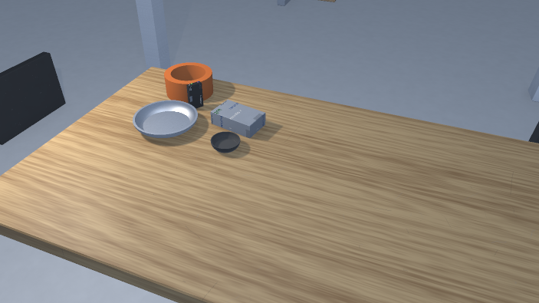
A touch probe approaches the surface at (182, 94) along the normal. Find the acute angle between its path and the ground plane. roughly 0°
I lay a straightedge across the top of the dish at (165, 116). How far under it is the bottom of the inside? roughly 1.7 centimeters
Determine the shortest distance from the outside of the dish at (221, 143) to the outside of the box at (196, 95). roughly 12.3 centimeters
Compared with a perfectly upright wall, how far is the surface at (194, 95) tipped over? roughly 0°
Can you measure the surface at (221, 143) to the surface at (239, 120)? roughly 5.9 centimeters
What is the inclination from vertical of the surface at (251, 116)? roughly 90°
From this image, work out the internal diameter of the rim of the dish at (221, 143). roughly 5.2 centimeters
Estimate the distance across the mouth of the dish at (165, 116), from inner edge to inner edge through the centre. roughly 11.6 centimeters
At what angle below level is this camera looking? roughly 38°
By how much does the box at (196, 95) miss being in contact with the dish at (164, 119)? roughly 0.8 centimeters
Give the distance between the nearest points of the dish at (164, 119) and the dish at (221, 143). roughly 5.0 centimeters
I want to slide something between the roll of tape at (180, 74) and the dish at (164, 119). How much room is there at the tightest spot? roughly 2.5 centimeters
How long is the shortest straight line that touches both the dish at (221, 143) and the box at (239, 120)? roughly 2.0 centimeters
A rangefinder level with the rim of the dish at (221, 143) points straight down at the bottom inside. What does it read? roughly 1.3 centimeters
